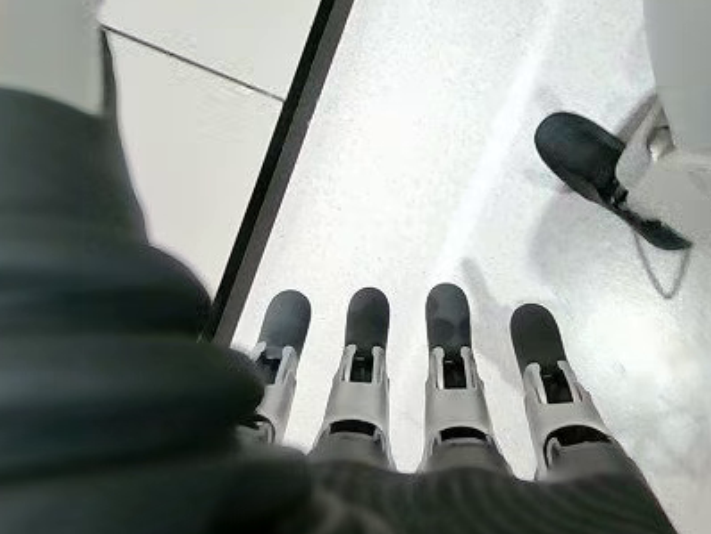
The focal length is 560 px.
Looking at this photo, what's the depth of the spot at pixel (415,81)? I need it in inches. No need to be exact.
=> 25
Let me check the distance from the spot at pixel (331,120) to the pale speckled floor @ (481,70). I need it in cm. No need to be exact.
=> 19
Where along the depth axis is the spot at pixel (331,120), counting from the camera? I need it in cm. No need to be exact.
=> 68
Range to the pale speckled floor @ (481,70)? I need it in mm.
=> 595
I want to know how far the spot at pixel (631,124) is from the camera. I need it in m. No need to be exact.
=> 0.54
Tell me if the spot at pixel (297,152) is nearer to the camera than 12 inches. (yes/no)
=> no
